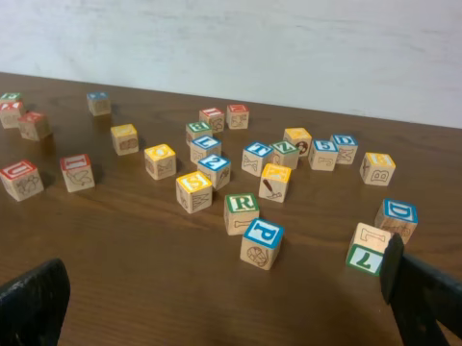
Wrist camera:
[request] Does the end effector need a leftward or rightward shift to align with the cube located at (260, 246)?
[reply] Right.
[request] Please estimate how far the cube located at (260, 246) lies ahead of the gripper tips along its pointing axis.
[reply] 149 mm.
